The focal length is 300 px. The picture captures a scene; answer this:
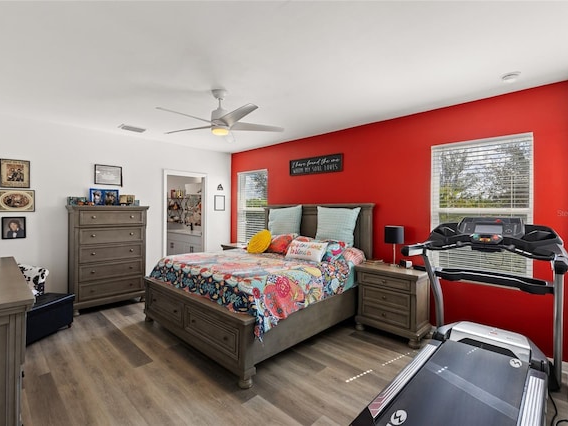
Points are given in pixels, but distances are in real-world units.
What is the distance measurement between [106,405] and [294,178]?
3.94 meters

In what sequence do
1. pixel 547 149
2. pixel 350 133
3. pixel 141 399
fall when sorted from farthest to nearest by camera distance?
pixel 350 133, pixel 547 149, pixel 141 399

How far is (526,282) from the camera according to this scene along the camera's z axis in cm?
242

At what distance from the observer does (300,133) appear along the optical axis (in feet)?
15.7

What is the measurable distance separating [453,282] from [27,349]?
181 inches

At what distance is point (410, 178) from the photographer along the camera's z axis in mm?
3809

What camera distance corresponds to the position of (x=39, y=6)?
1.75 meters

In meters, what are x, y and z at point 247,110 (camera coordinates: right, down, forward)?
(-0.33, -0.93, 2.72)

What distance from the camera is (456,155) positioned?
11.4 feet

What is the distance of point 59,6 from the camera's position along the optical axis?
1750mm

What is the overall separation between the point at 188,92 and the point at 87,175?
256 centimetres

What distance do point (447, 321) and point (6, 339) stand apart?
151 inches

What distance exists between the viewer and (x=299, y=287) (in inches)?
119

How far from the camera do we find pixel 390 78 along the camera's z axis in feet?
9.13

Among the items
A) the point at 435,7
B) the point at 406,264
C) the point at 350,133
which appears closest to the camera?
the point at 435,7

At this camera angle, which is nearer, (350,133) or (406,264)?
(406,264)

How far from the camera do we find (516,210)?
308cm

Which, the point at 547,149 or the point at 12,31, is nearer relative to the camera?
the point at 12,31

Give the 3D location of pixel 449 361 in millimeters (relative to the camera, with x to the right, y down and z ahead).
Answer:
(1202, 1081, 2246)

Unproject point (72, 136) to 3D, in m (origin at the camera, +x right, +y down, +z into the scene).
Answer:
(-3.10, -1.12, 4.30)

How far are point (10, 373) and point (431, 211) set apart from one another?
3829 mm

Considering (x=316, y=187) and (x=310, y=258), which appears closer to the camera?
(x=310, y=258)

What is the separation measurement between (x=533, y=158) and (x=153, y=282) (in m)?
4.23
